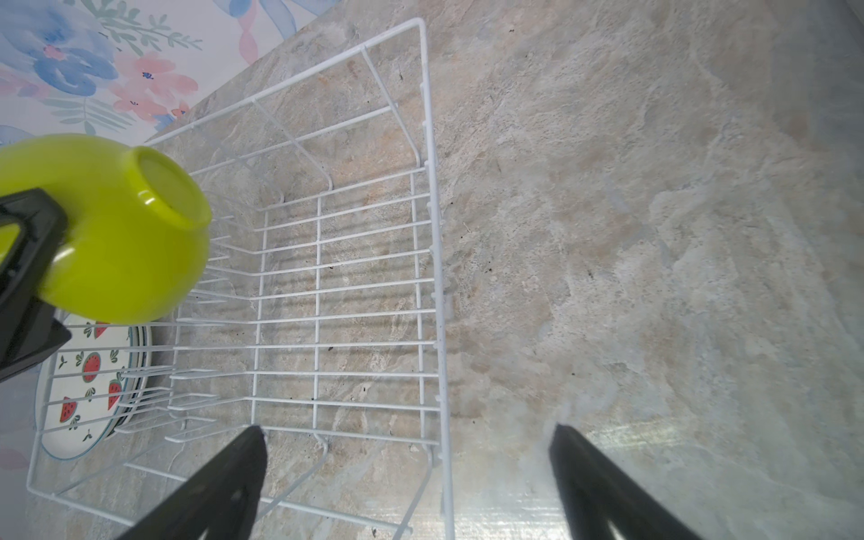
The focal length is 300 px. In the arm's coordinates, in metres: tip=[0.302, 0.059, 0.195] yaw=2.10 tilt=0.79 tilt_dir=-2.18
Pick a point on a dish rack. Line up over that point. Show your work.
Dish rack: at (301, 345)
Where the gripper would land: (489, 380)
Offset right in the image ≈ -0.202 m
Offset up in the image ≈ 0.029 m
Image right, in the arm's axes = (cos(yaw), sin(yaw)) = (cos(2.10), sin(2.10)) = (-0.505, 0.863)
Image up, in the arm's axes = (-sin(yaw), cos(yaw)) = (-0.863, -0.505)
Move = offset right × image right + offset up × image up = -0.202 × (-0.505, 0.863) + 0.029 × (-0.863, -0.505) = (0.077, -0.189) m
Goal = tip + move = (0.302, 0.059) + (0.077, -0.189) = (0.379, -0.130) m
Distance to move = √(0.077² + (-0.189)²) = 0.204 m
Lined up before moving (within 0.02 m)? 0.204 ≥ 0.02, so no
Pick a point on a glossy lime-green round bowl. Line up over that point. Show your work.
Glossy lime-green round bowl: at (130, 259)
Where the gripper would land: (489, 380)
Offset right in the image ≈ -0.154 m
Offset up in the image ≈ 0.070 m
Image right, in the arm's axes = (cos(yaw), sin(yaw)) = (cos(2.10), sin(2.10)) = (-0.505, 0.863)
Image up, in the arm's axes = (-sin(yaw), cos(yaw)) = (-0.863, -0.505)
Move = offset right × image right + offset up × image up = -0.154 × (-0.505, 0.863) + 0.070 × (-0.863, -0.505) = (0.017, -0.168) m
Goal = tip + move = (0.302, 0.059) + (0.017, -0.168) = (0.319, -0.109) m
Distance to move = √(0.017² + (-0.168)²) = 0.169 m
Lined up before moving (within 0.02 m)? 0.169 ≥ 0.02, so no
